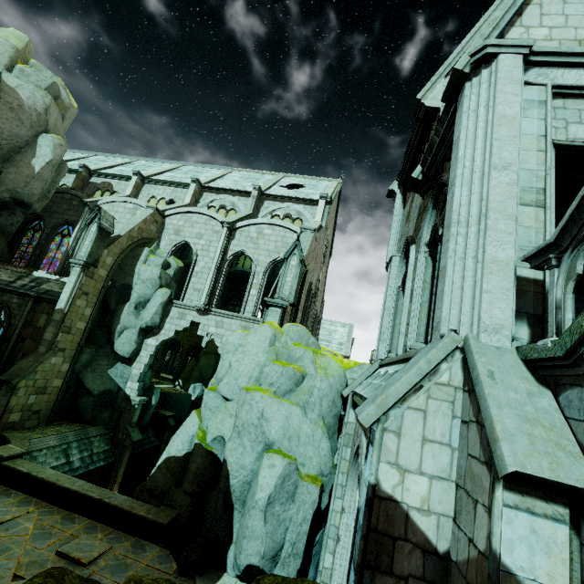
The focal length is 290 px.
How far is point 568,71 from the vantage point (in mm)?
5105

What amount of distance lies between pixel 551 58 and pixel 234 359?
12729mm

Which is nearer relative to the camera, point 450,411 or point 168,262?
point 450,411

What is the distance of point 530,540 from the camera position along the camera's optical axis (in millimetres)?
2732

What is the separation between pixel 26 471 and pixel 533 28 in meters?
19.7

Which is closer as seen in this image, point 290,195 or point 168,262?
point 168,262

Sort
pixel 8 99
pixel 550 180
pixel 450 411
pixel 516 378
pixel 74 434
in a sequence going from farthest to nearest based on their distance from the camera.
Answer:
pixel 8 99 > pixel 74 434 > pixel 550 180 > pixel 450 411 > pixel 516 378

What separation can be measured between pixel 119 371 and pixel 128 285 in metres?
5.63

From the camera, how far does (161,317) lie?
19.3 meters

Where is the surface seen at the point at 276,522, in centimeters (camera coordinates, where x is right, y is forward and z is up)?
(-47, 867, -684)

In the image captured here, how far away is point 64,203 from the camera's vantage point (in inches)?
942

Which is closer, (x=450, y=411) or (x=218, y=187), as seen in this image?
(x=450, y=411)

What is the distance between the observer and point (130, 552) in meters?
9.23

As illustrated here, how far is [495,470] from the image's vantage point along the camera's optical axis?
2906 millimetres

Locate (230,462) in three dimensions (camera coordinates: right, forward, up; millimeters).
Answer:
(-2160, 10242, -5969)

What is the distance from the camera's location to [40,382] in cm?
1527

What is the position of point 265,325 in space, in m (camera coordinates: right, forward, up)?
(-1.22, 13.20, -1.51)

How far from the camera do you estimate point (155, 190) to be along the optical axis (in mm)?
27359

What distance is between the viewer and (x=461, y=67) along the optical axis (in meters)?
5.41

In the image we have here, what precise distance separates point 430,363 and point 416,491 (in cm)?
163

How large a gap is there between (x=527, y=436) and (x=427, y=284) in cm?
495

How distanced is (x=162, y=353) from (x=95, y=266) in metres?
21.6

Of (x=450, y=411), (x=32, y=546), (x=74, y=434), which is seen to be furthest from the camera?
(x=74, y=434)
